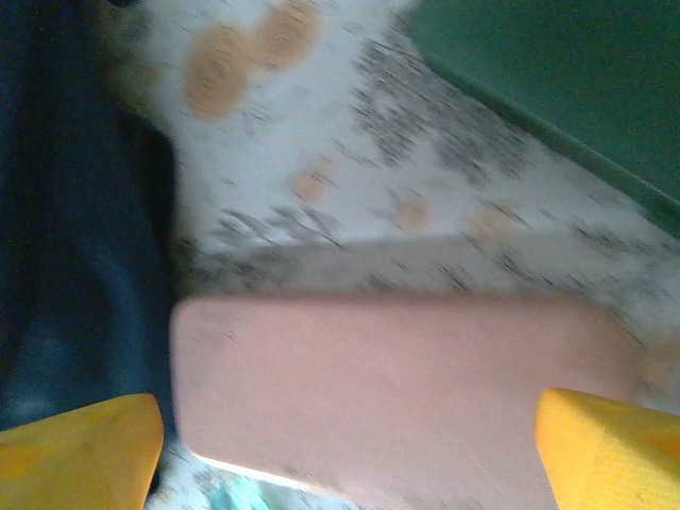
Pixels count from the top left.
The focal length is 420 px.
Input: Left or right of the gripper: the pink case at pixel [393, 403]?
Output: right
